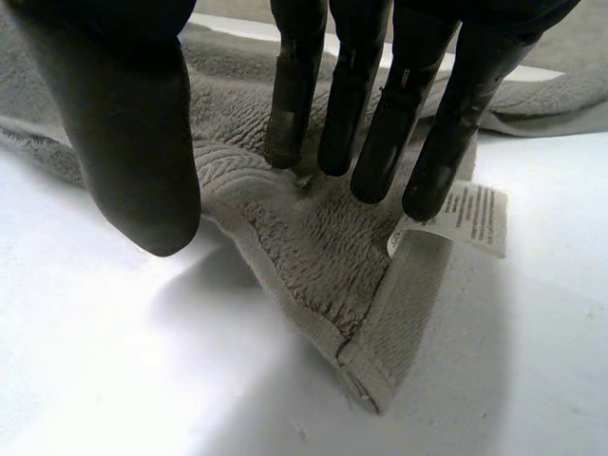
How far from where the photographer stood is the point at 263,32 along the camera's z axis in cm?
69.8

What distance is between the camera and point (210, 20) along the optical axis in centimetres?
77.7

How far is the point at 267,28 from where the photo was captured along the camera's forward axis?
713mm

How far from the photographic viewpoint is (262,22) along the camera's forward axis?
767mm

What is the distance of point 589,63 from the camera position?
0.52m

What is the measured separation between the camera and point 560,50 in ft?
1.74

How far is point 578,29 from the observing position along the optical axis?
509 millimetres

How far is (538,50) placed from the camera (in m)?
0.54
